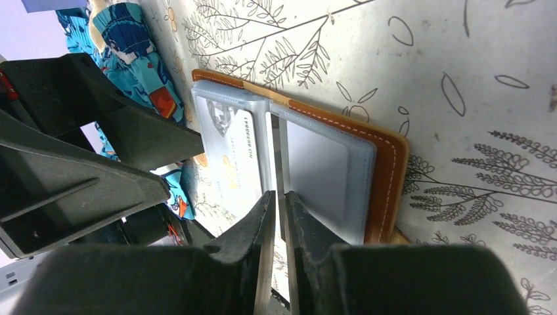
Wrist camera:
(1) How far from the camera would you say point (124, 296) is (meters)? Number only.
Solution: 0.029
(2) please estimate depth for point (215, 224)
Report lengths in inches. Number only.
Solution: 12.6
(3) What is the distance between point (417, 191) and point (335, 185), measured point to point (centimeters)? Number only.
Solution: 3.1
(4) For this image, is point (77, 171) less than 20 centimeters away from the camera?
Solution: Yep
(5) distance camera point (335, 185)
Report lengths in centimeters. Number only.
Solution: 11.8
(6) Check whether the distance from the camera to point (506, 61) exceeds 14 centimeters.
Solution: Nope
